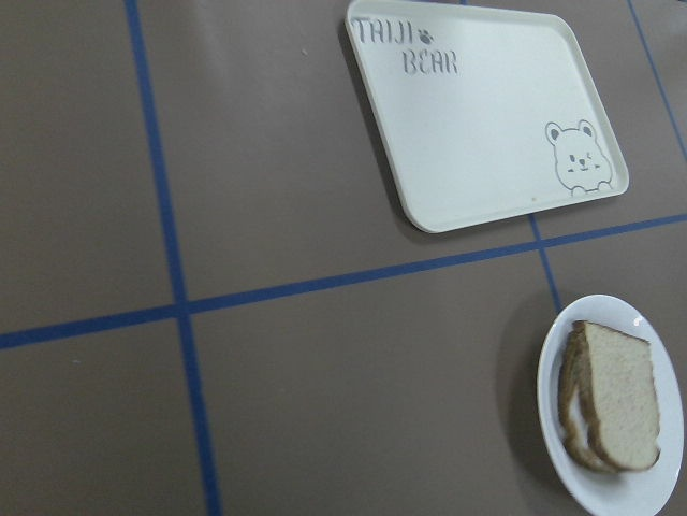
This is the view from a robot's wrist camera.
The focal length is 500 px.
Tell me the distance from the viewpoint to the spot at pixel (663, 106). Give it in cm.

Somewhere near 78.1 cm.

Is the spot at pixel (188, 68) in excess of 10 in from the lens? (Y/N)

Y

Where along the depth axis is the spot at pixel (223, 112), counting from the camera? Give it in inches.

It's 16.8 in away.

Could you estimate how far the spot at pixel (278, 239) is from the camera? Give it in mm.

Roughly 421 mm.

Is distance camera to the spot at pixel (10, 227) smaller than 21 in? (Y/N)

Y

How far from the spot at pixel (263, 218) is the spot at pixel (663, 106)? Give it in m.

Somewhere around 0.708 m.

